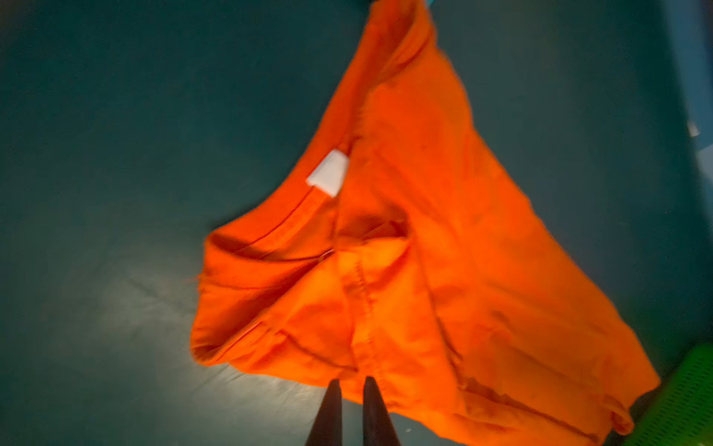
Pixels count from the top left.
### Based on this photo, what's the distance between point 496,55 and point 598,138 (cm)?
~15.4 cm

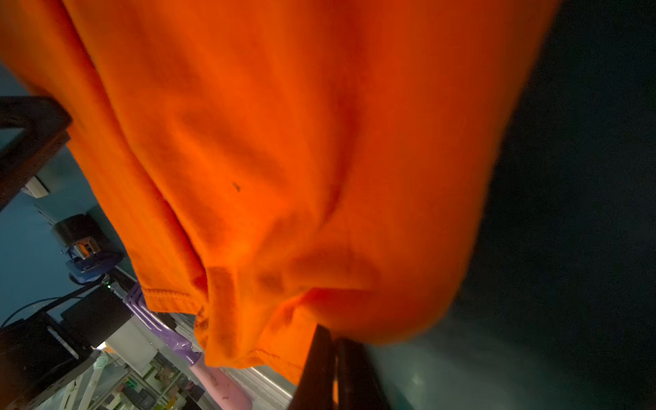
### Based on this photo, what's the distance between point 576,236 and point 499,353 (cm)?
~4.4 cm

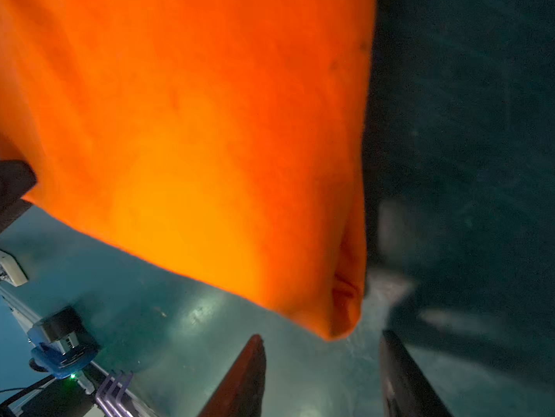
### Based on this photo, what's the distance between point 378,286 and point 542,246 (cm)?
~4.6 cm

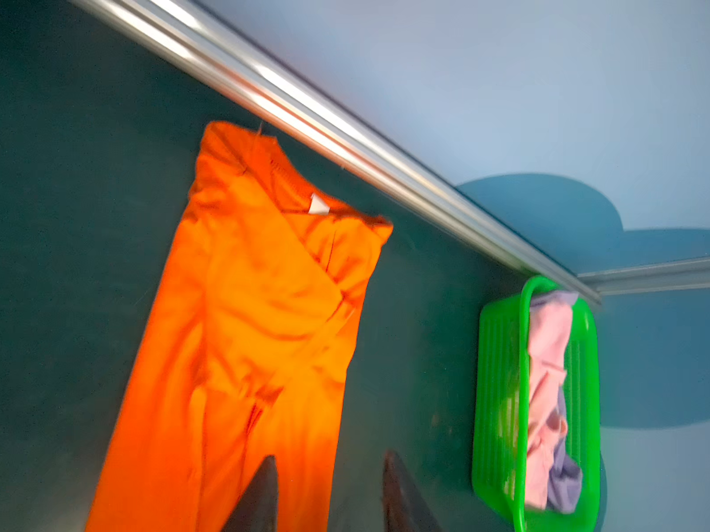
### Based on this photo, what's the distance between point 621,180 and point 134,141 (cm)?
~53.0 cm

